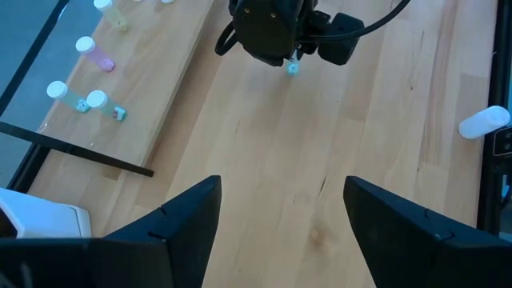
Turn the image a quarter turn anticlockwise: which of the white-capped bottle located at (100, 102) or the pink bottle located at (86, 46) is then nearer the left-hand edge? the pink bottle
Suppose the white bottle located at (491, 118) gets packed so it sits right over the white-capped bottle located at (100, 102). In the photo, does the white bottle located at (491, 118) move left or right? left
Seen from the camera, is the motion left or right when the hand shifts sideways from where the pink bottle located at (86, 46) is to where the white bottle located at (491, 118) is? right
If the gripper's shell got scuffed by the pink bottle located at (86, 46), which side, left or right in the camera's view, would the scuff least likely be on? right
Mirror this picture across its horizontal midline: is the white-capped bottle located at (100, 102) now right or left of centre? left
